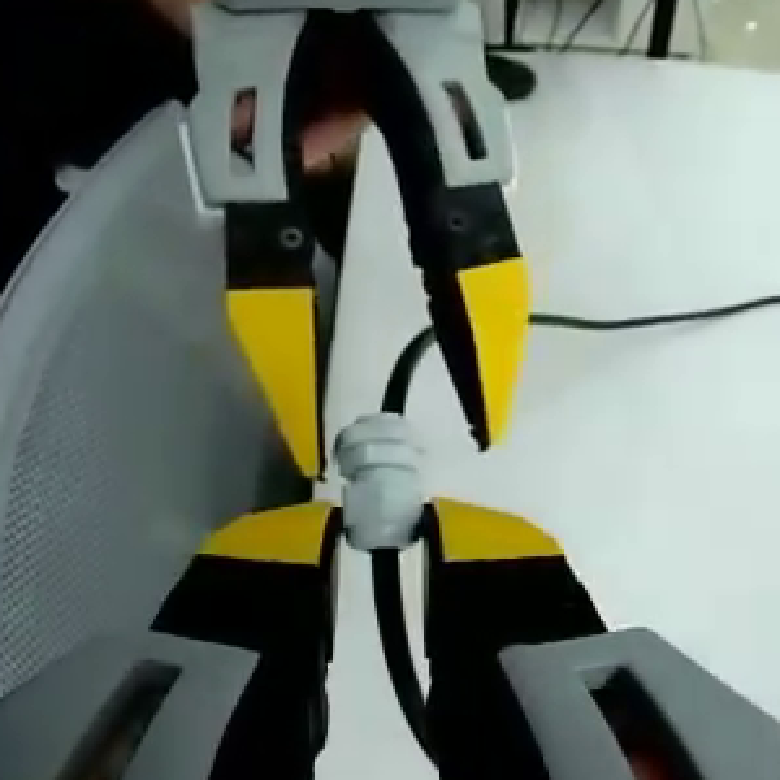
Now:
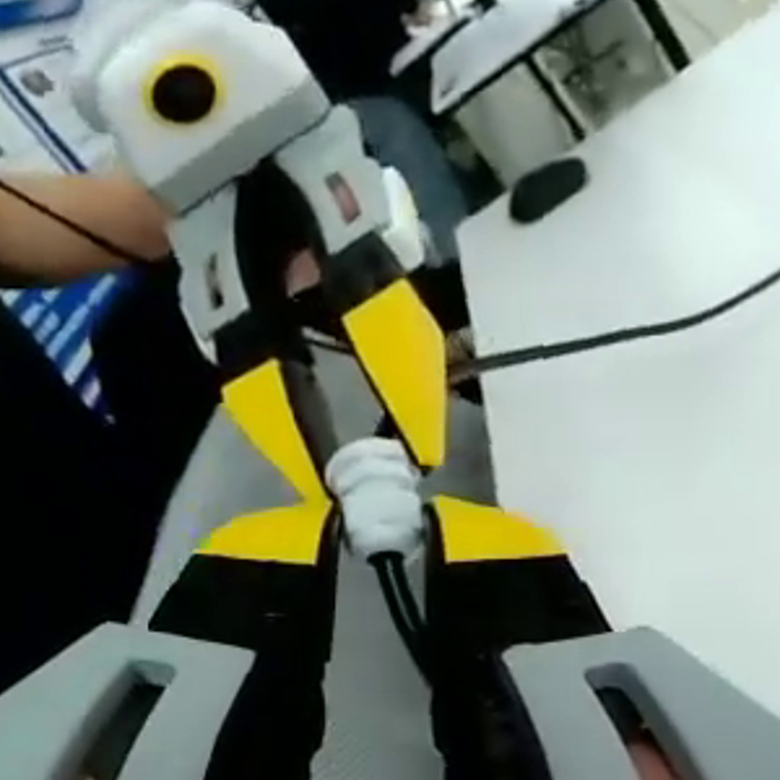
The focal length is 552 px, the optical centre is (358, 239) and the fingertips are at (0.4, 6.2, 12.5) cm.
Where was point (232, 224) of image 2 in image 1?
[287, 63]
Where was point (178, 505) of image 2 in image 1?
[19, 298]
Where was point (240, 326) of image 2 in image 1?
[269, 212]
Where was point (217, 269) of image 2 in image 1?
[251, 112]
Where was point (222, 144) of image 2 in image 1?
out of view
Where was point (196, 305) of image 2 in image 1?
[209, 149]
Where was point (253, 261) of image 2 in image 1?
[292, 120]
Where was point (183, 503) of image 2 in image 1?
[26, 297]
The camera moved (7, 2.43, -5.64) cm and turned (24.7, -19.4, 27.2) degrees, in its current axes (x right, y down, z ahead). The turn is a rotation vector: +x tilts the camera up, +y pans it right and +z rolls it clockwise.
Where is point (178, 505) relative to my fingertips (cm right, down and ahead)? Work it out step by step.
Same point in image 1: (19, 298)
Lens distortion: too large to triangulate
Depth ≈ 28.5 cm
Right of the camera ≈ -10.6 cm
Down from the camera ≈ 15.7 cm
Offset = (right, down, depth) - fingertips = (-10.6, 15.7, 28.5) - (0.4, 6.2, 12.5) = (-11.0, 9.5, 16.0) cm
Between the fingers? no
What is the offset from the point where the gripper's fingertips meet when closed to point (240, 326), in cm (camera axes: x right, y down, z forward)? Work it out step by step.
Same point in image 1: (269, 212)
Lens distortion: small
With the camera's turn undone = (269, 212) rotated by (-24.7, 19.4, -27.2) degrees = (512, 456)
Disparity in x = 512 - 240 = 272 px
Pixels from centre = 512 - 358 = 154 px
Depth = (focal length * move right - pixels from centre * move ahead) / disparity = (552 * 7 - 154 * (-5.64)) / 272 = (3864 - (-868.56)) / 272 = 4732.56 / 272 = 17.4 cm
Right of the camera = (x - centre x) * depth / focal length = (240 - 358) * 17.4 / 552 = -3.7 cm
Down from the camera = (y - centre y) * depth / focal length = (326 - 239) * 17.4 / 552 = 2.7 cm
Offset = (right, down, depth) - fingertips = (-3.7, 2.7, 17.4) - (0.4, 6.2, 12.5) = (-4.1, -3.5, 4.9) cm
Between the fingers? no
